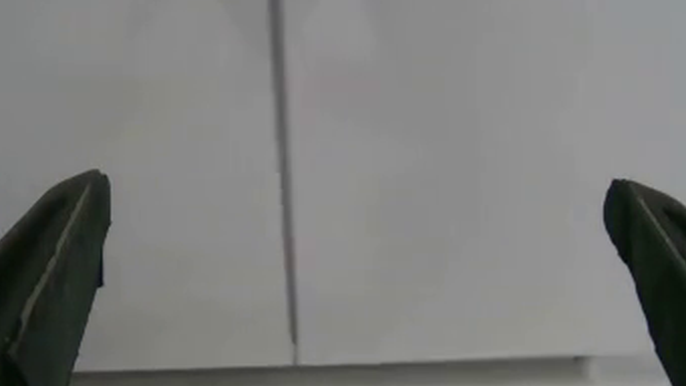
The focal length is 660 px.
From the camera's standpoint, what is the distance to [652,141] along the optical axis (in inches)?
19.11

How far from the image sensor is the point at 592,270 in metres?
0.591

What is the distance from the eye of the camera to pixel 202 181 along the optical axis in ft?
1.623

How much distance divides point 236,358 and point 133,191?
27.1 centimetres

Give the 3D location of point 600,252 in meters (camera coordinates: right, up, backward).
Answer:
(0.218, -0.051, -0.569)

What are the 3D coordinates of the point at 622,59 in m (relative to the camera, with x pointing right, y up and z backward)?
(0.179, 0.086, -0.434)

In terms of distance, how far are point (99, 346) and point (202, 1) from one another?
1.381ft

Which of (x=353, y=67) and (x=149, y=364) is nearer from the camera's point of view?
(x=353, y=67)

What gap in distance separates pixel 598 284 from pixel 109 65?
1.496 ft

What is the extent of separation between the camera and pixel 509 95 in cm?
44.7

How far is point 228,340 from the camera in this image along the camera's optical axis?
667 millimetres

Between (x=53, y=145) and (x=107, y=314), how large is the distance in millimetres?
211

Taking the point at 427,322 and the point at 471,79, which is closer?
the point at 471,79

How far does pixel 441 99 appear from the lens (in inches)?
17.48

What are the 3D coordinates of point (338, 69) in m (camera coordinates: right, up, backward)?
(-0.003, 0.079, -0.423)

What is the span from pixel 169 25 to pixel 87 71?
0.223 feet

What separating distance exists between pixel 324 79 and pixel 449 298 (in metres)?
0.270

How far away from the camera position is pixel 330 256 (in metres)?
0.550

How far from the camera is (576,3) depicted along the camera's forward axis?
40.2cm

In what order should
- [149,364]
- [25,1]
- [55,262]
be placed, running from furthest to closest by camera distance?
[149,364], [25,1], [55,262]

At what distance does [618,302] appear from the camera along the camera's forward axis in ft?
2.076

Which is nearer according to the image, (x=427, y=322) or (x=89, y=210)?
(x=89, y=210)

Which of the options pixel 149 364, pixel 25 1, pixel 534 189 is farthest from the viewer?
pixel 149 364
